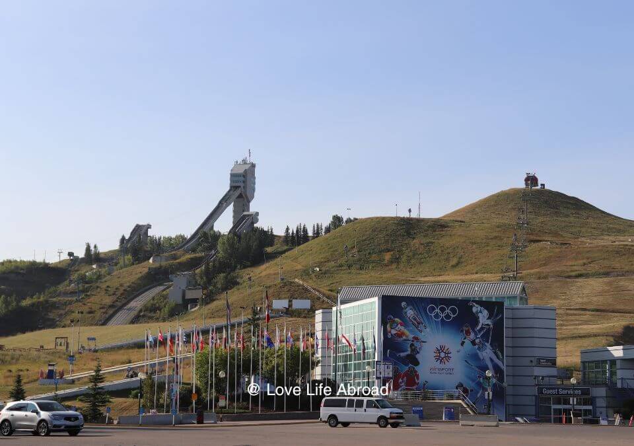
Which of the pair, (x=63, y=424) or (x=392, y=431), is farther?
(x=392, y=431)

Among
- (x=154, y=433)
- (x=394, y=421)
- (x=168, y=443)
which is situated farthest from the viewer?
(x=394, y=421)

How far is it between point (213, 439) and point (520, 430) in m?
23.8

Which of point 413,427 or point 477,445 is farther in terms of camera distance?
point 413,427

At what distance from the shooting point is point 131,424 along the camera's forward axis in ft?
197

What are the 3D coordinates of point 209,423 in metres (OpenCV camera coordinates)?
(-7.81, 14.56, 64.56)

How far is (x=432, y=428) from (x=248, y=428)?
11973 millimetres

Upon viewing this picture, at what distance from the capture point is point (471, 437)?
44625mm

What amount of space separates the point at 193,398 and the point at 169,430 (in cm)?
1886

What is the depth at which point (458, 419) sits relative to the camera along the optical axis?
76812 mm

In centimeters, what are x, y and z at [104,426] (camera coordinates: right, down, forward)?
(-1364, 1306, 5700)

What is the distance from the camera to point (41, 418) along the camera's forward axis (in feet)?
139

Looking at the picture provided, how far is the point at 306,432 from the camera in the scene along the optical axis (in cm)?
4809

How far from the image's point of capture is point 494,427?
6184cm

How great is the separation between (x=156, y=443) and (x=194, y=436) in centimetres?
694

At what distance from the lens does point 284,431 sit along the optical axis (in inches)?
1956

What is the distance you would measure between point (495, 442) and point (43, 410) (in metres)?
21.6

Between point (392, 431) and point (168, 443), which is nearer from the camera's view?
point (168, 443)

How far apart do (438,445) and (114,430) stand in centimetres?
2080

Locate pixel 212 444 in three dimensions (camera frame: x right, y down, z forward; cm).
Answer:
(-424, 897, 3597)

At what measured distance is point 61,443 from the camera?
35750mm

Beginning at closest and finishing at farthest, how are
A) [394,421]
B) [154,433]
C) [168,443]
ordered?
1. [168,443]
2. [154,433]
3. [394,421]

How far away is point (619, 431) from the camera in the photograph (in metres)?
57.1
